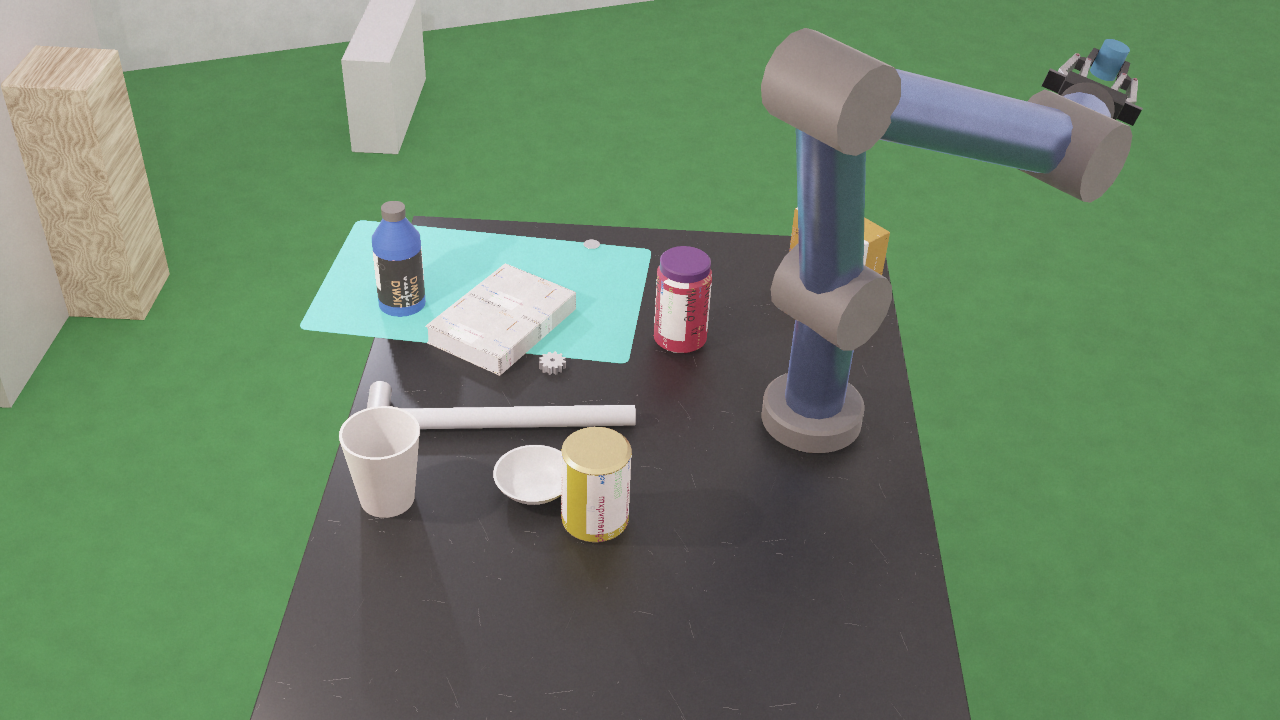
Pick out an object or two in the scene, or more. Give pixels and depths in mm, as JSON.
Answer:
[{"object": "cylinder", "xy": [1109, 60], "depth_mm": 1639}, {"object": "can", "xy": [595, 484], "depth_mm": 1370}]

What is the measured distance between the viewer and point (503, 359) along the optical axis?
1637 mm

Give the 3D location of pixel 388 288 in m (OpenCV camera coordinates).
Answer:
(-0.327, -0.093, 1.703)

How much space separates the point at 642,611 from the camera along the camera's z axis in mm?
1357

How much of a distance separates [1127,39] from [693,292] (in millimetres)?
3185

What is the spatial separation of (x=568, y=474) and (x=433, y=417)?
0.795 feet

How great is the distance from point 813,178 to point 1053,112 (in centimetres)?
29.2

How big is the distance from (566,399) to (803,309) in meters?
0.333

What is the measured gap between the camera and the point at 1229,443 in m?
2.736

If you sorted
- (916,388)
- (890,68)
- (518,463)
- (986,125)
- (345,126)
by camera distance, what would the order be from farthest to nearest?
(345,126) → (916,388) → (518,463) → (986,125) → (890,68)

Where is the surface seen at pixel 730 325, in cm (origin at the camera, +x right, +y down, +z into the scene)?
(12.0, -4.6, 174.3)

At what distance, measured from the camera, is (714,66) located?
4000 millimetres

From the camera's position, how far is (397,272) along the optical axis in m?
1.686

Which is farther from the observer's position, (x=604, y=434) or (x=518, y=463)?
(x=518, y=463)

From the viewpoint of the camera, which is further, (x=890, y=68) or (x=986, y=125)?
(x=986, y=125)

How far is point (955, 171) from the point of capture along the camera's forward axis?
11.690 ft

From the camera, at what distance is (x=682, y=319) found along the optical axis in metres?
1.651

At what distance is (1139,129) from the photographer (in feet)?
12.422
